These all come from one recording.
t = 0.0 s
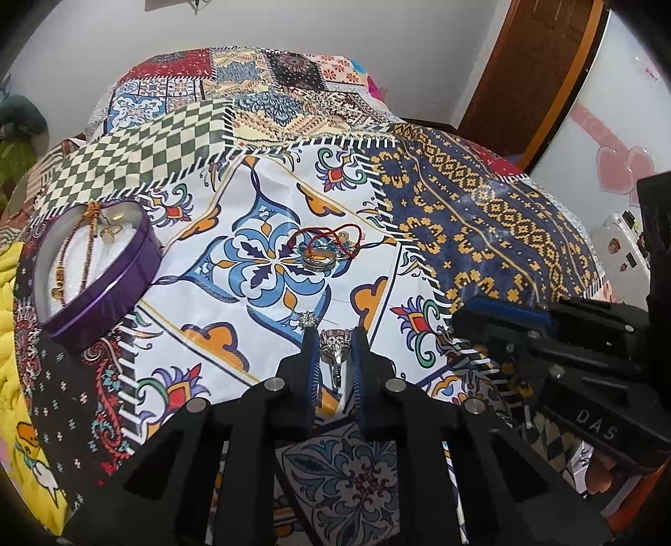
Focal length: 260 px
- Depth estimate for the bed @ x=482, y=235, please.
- 18.3 centimetres
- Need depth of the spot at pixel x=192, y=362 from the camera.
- 10.8 centimetres
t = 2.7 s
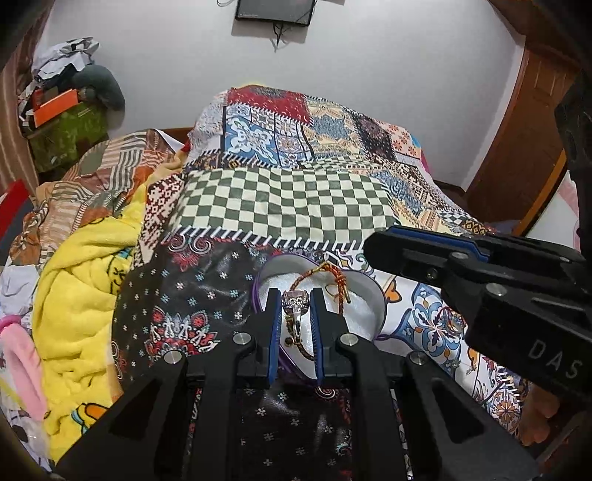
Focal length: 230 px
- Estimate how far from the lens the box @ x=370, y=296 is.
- 16.7 centimetres
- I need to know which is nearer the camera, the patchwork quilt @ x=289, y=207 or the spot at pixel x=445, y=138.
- the patchwork quilt @ x=289, y=207
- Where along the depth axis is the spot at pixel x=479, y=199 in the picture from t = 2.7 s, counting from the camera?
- 162.0 centimetres
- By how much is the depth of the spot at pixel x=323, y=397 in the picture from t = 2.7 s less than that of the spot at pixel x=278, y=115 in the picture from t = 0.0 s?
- 11.5 centimetres
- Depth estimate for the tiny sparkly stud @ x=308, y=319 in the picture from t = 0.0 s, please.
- 13.9 centimetres
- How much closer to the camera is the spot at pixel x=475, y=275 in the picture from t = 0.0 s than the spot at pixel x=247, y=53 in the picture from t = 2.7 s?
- 76.1 centimetres
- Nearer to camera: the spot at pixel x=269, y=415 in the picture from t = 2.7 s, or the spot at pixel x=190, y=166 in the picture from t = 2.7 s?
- the spot at pixel x=269, y=415 in the picture from t = 2.7 s
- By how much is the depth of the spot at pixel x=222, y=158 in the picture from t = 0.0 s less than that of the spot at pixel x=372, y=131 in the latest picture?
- 46.2 centimetres
